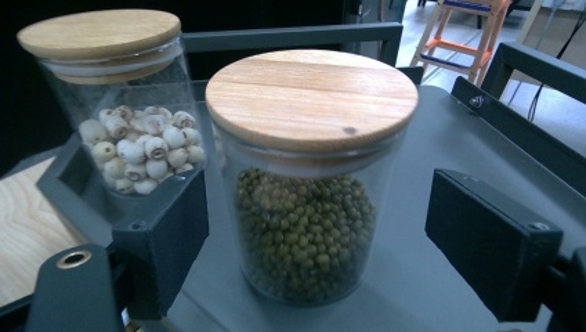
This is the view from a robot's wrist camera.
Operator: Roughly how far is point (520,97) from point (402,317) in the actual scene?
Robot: 151.4 centimeters
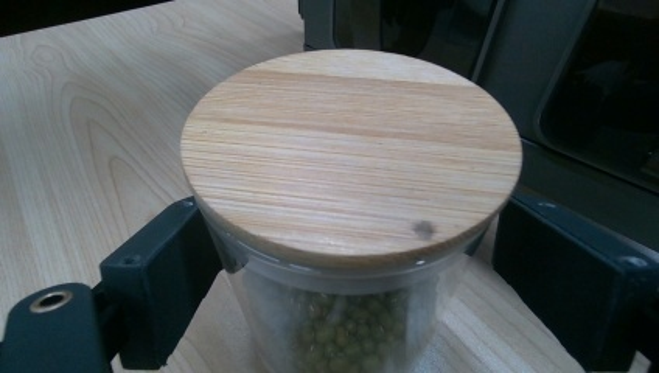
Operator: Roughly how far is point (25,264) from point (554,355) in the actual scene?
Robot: 21.3 centimeters
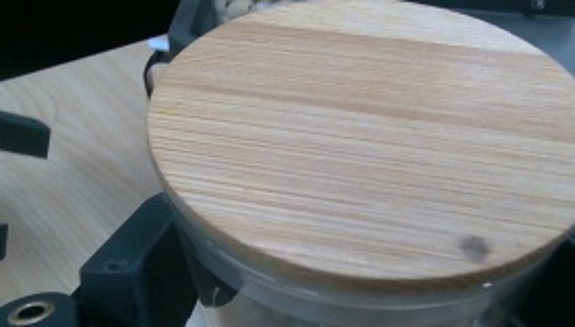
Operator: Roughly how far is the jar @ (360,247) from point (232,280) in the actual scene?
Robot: 1.9 centimeters
